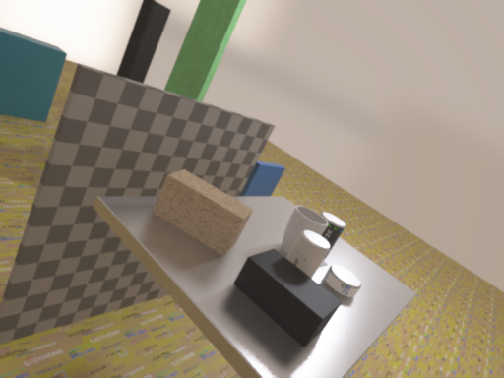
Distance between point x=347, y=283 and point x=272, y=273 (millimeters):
275
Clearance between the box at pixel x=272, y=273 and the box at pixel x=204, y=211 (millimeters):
69
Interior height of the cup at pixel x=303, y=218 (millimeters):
102
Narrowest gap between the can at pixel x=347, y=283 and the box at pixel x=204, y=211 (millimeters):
235
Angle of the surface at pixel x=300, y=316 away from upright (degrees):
0
